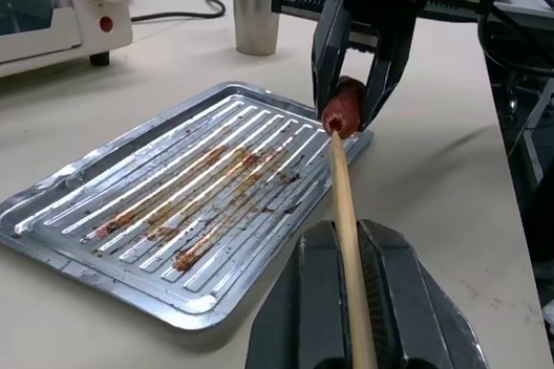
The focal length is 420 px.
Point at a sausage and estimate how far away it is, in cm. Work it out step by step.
Pixel: (342, 112)
Endpoints: (329, 101), (360, 116)
Apparent size = sqrt((360 - 329)^2 + (116 - 101)^2) = 34 px
True size ≈ 1.6 cm
Distance = focal length * true size / apparent size = 420 * 1.6 / 34 = 19.8 cm
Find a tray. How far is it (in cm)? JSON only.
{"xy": [170, 218], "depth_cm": 22.8}
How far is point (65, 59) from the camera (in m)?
0.356
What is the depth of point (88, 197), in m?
0.233
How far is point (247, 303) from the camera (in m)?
0.189
